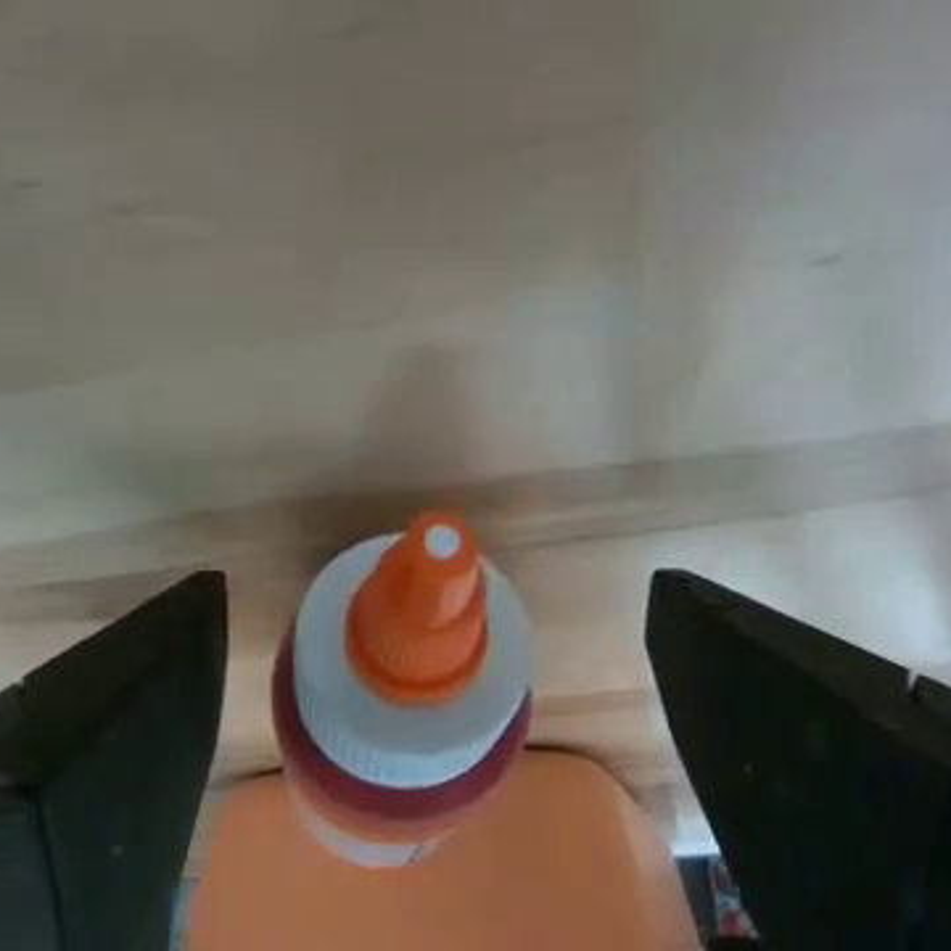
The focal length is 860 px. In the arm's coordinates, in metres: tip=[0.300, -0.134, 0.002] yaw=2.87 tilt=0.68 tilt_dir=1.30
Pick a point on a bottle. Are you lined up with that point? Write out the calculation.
Bottle: at (408, 690)
Going straight down, the gripper lands at: (460, 618)
Offset right in the image ≈ -0.007 m
Offset up in the image ≈ 0.013 m, ignoring height (the point only appears below the landing spot because of the viewpoint)
Image right, in the arm's axes = (cos(yaw), sin(yaw)) = (cos(2.87), sin(2.87)) = (-0.963, 0.268)
Image up, in the arm's axes = (-sin(yaw), cos(yaw)) = (-0.268, -0.963)
Move = offset right × image right + offset up × image up = -0.007 × (-0.963, 0.268) + 0.013 × (-0.268, -0.963) = (0.003, -0.014) m
Goal = tip + move = (0.300, -0.134) + (0.003, -0.014) = (0.303, -0.148) m
Distance to move = √(0.003² + (-0.014)²) = 0.014 m
Lined up (within 0.02 m)? 0.014 < 0.02, so yes
